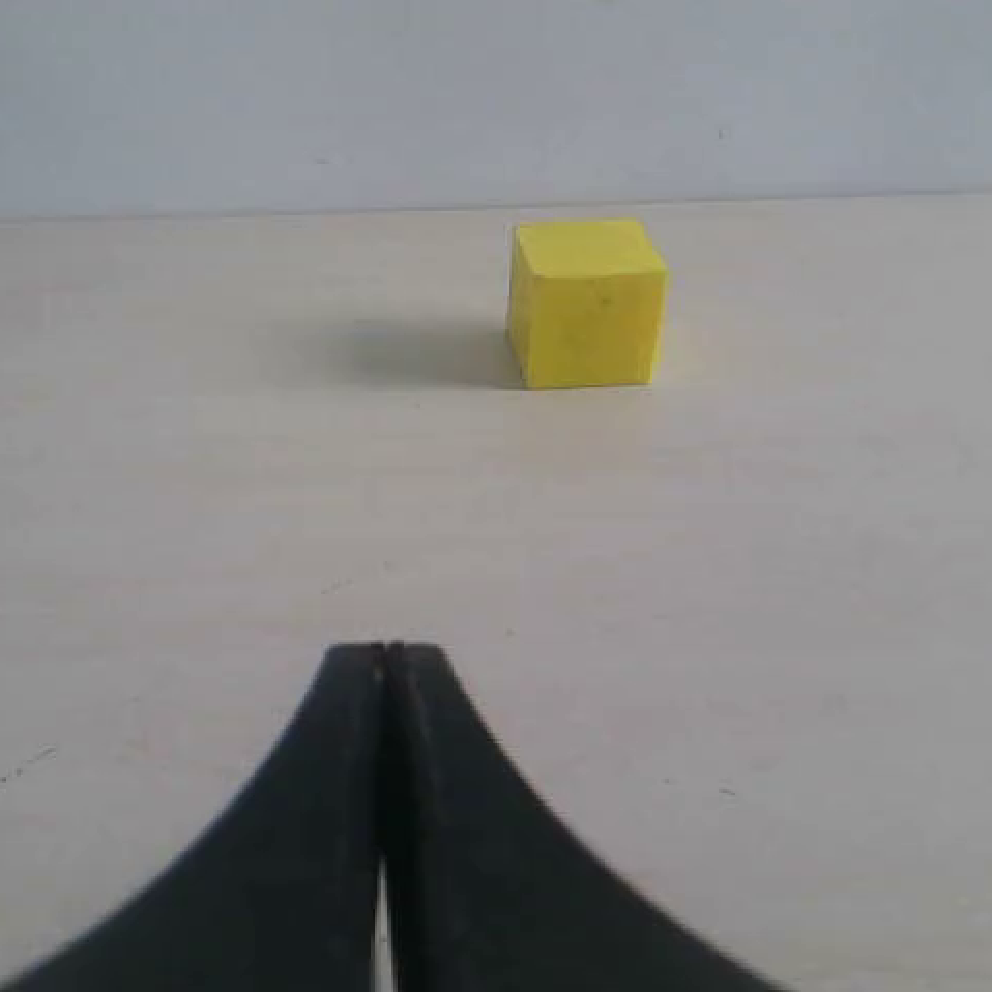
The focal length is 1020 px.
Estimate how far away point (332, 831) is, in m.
0.078
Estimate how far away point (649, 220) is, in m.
0.637
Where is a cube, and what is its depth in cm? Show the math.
Position in the image: (587, 278)
Endpoints: (587, 222), (587, 386)
Apparent size = 386 - 222 = 164 px
True size ~ 7.8 cm
Distance from the camera = focal length * true size / apparent size = 1020 * 7.8 / 164 = 48.5 cm
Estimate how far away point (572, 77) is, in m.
0.627
